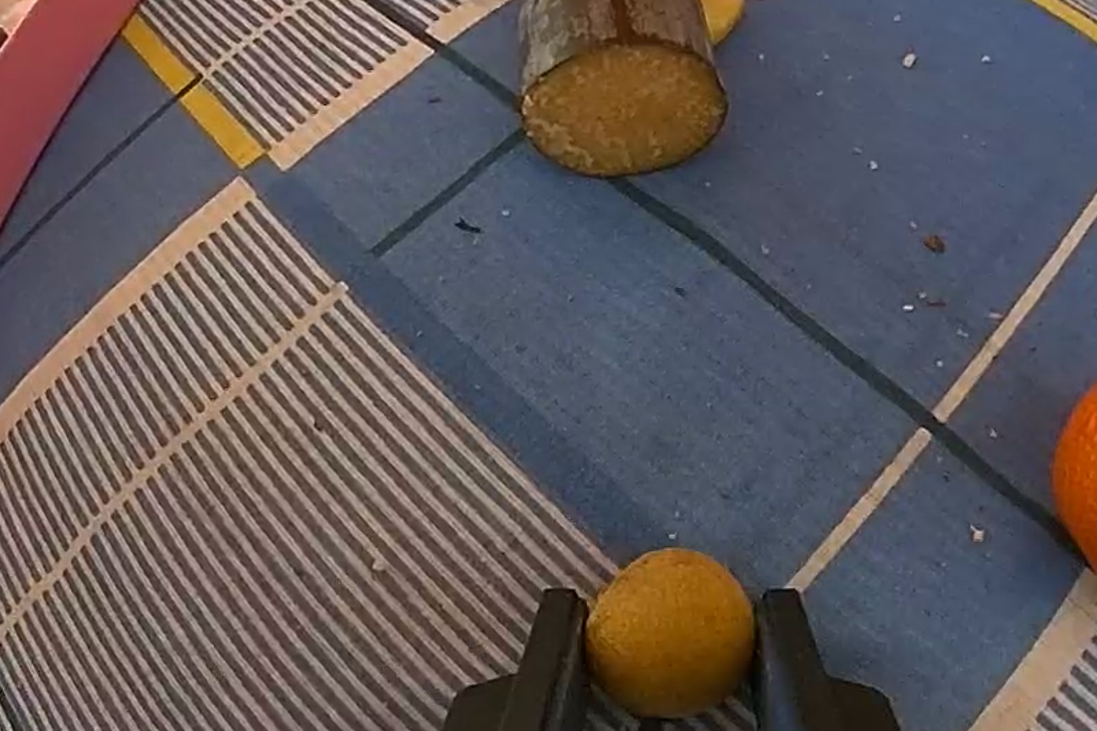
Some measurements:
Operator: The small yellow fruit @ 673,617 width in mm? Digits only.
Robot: 22
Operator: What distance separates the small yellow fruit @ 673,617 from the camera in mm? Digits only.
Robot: 107
